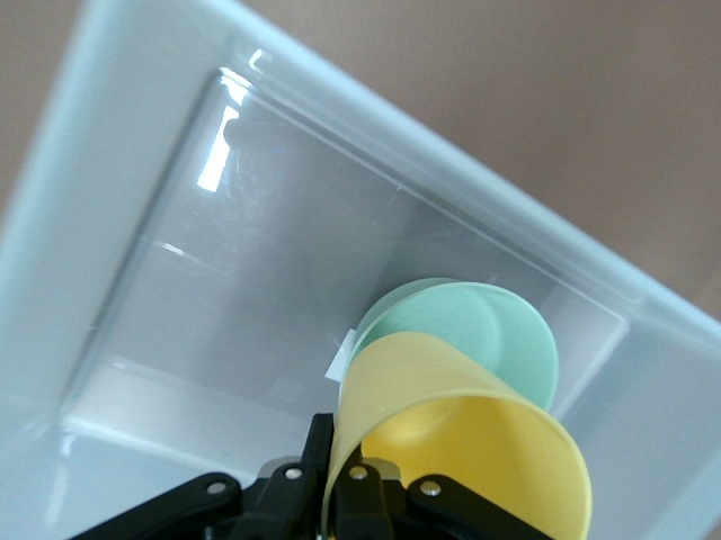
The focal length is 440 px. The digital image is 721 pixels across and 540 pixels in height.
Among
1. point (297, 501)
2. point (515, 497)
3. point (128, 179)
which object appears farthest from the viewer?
point (128, 179)

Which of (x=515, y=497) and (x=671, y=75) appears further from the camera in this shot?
(x=671, y=75)

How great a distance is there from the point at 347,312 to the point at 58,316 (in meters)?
0.155

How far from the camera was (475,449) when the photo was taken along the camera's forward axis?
204 mm

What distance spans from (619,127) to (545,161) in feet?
0.148

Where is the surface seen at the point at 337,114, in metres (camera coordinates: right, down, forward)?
(-0.013, -0.081, 0.220)

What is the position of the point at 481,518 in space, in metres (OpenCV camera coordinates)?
(0.027, 0.055, 0.098)

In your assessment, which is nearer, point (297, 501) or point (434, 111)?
point (297, 501)

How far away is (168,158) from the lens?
217 mm

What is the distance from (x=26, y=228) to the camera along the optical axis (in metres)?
0.210

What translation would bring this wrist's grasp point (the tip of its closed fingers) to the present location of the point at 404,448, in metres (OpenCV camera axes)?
(0.031, 0.026, 0.058)

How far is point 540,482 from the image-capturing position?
168 mm

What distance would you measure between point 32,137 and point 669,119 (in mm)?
331

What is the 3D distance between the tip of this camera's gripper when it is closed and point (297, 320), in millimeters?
100

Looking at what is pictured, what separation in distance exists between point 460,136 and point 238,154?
116mm

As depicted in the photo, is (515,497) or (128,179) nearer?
(515,497)

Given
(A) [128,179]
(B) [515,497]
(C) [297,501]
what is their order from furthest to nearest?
(A) [128,179], (B) [515,497], (C) [297,501]

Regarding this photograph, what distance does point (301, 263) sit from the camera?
0.797 ft

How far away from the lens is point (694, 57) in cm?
23.9

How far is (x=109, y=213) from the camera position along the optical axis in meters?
0.220

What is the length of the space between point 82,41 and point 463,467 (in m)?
0.259

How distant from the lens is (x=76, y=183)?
0.696ft

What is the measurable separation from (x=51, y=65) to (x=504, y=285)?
25.7cm

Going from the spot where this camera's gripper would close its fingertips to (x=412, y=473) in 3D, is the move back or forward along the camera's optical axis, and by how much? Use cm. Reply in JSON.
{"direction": "forward", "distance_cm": 4.5}

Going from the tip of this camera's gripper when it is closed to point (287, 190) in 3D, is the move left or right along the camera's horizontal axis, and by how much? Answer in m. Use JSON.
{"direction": "left", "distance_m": 0.030}

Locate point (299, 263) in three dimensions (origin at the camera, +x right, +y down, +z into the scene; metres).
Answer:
(-0.036, -0.006, 0.243)

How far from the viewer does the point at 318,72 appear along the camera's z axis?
213mm
